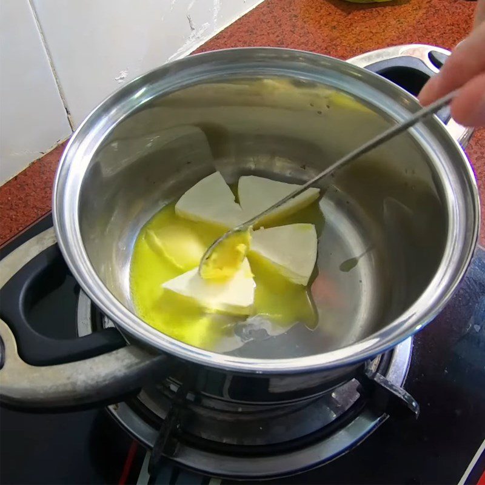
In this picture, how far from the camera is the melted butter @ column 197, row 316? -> 16.5 inches
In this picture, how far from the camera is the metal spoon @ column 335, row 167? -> 15.1 inches
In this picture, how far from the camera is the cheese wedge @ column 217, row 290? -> 16.4 inches
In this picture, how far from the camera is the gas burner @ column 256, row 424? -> 14.8 inches
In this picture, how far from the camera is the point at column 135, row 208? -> 17.8 inches
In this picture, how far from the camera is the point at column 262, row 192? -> 18.2 inches
